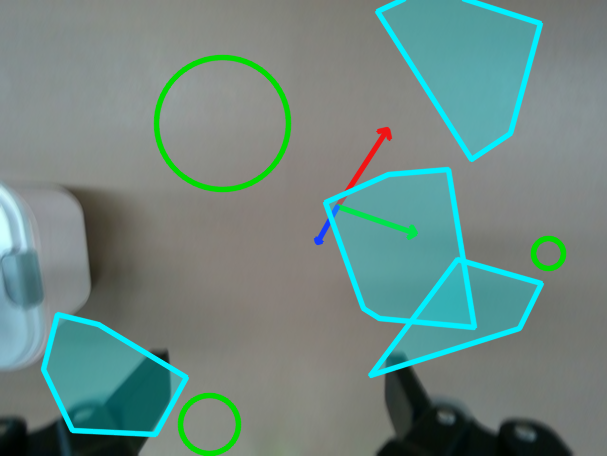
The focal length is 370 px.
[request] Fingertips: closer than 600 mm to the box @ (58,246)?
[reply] yep
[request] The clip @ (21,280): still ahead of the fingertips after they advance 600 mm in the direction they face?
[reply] nope
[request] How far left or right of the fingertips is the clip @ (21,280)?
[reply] 310 mm left
